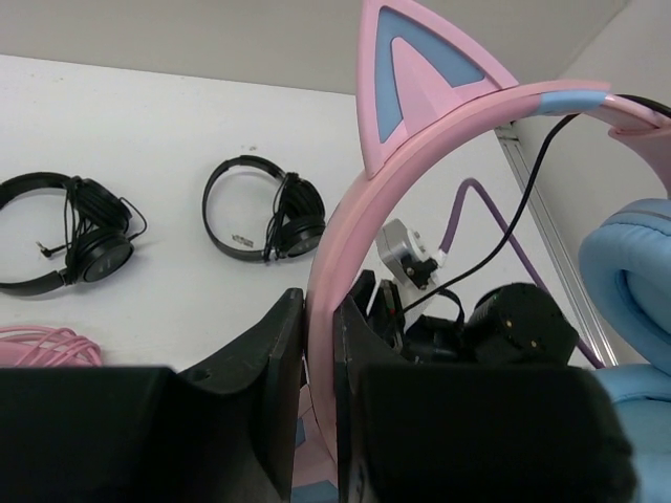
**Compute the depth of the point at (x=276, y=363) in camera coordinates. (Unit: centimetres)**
The point at (x=276, y=363) sits about 8.5 cm away.

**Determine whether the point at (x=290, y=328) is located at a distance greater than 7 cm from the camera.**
Yes

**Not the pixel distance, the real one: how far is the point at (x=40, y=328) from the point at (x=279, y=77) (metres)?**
Just about 0.521 m.

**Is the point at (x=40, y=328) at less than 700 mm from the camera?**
Yes

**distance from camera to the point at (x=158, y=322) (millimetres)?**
I'd estimate 487 mm.

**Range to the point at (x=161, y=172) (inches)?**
22.6 in from the camera.

